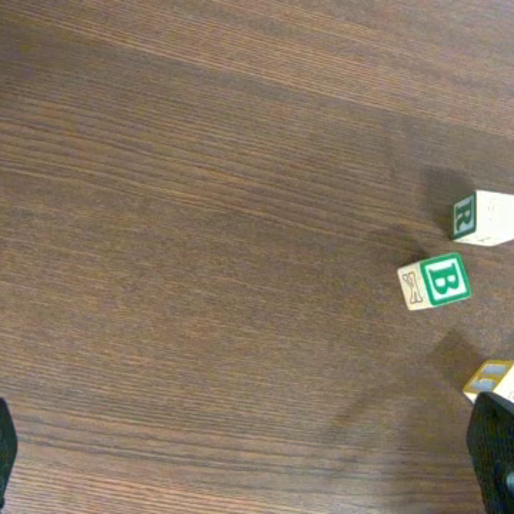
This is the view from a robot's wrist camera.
Prompt: How far is the pale block @ column 503, row 379 in front of your fingers, counting only the gripper's forward direction (centimetres)? Just the number.
Response: 15

Prompt: For the next grasp on the pale block @ column 503, row 379, shift left or shift right?
Response: right

